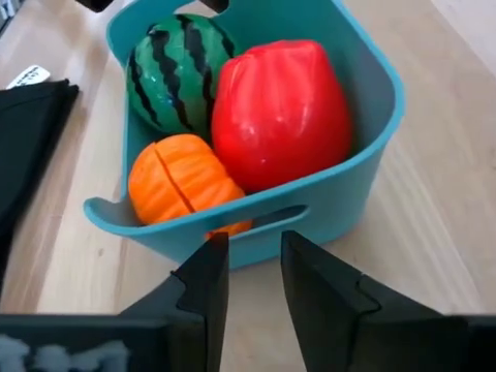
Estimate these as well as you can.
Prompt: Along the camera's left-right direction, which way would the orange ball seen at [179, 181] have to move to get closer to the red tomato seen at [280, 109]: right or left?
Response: right

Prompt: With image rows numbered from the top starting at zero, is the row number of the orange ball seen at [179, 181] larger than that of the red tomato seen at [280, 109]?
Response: yes

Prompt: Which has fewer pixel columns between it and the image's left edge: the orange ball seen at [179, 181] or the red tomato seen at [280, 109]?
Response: the orange ball

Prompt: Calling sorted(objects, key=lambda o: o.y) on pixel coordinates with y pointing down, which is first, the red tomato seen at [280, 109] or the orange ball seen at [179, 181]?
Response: the red tomato

